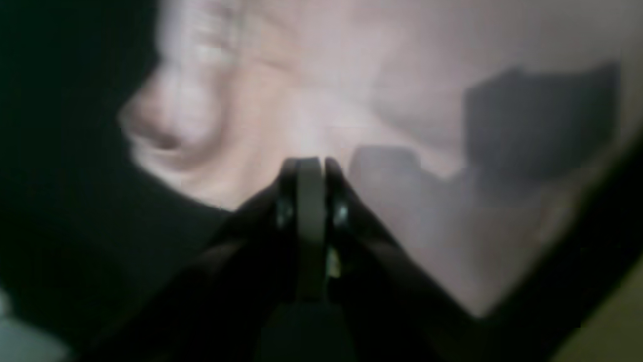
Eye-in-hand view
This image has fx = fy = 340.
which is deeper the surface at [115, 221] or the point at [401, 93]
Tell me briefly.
The surface at [115, 221] is further away.
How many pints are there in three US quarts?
There are six pints in three US quarts.
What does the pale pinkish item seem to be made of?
Probably fabric
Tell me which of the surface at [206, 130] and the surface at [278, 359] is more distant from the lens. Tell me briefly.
I think the surface at [278, 359].
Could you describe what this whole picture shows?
A blurry close-up shows a pale pinkish, soft-looking item lying on a very dark surface, with shadows falling across it. A dark gripper reaches in from the bottom edge, and small patches of lighter color show in the lower corners.
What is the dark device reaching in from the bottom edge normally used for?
It is normally used for grasping and picking up objects.
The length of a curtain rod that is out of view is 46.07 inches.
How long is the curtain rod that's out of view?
46.07 inches
